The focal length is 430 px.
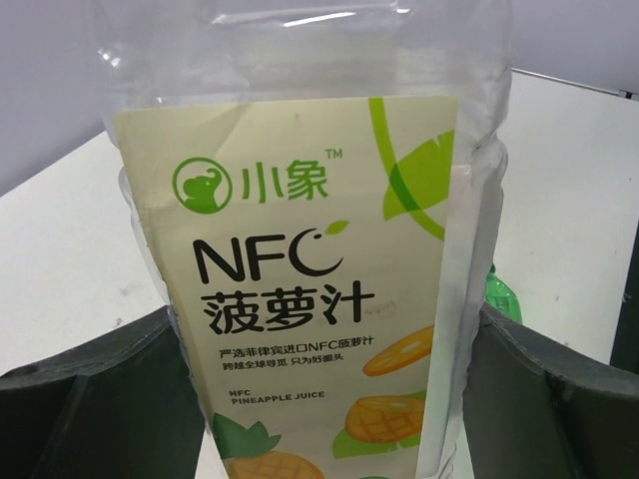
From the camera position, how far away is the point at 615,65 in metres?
0.665

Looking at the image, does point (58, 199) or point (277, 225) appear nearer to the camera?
point (277, 225)

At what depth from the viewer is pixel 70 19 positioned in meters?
0.570

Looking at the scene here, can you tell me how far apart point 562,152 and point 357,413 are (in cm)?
57.3

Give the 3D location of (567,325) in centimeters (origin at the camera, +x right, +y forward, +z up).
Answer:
(23.4, 38.7, -8.1)

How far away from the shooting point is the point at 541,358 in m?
0.081

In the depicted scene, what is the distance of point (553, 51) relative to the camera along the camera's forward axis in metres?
0.705

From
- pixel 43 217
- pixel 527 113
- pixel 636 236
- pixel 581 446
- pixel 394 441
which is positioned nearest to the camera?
pixel 581 446

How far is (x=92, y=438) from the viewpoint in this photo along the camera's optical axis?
0.238 feet

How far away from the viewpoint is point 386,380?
9.2 cm

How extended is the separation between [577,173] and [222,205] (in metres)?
0.573

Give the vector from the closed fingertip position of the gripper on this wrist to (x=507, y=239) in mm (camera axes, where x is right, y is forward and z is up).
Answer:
(201, 312, 19)

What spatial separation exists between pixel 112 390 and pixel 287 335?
3.2 cm

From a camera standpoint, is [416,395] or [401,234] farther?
[416,395]

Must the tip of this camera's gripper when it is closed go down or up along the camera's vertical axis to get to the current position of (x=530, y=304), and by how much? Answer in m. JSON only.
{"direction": "down", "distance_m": 0.045}

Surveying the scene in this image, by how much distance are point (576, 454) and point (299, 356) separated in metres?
0.051

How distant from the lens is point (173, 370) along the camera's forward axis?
0.103 m

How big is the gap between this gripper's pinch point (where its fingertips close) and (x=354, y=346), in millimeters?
63

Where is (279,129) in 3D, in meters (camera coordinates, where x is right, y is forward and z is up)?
(-0.006, 0.065, 0.016)

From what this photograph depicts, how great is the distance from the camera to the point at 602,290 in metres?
0.407

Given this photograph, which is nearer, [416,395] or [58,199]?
[416,395]

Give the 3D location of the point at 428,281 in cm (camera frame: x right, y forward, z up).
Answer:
(2.0, 7.8, -0.8)

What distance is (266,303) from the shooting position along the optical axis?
0.265 feet

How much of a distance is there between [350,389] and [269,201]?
0.156 ft

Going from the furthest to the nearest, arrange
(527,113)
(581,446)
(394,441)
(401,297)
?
(527,113)
(394,441)
(401,297)
(581,446)

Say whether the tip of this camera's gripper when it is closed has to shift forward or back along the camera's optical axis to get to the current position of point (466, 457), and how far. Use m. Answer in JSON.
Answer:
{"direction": "forward", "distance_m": 0.172}

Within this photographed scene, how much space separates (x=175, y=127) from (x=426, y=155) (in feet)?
0.125
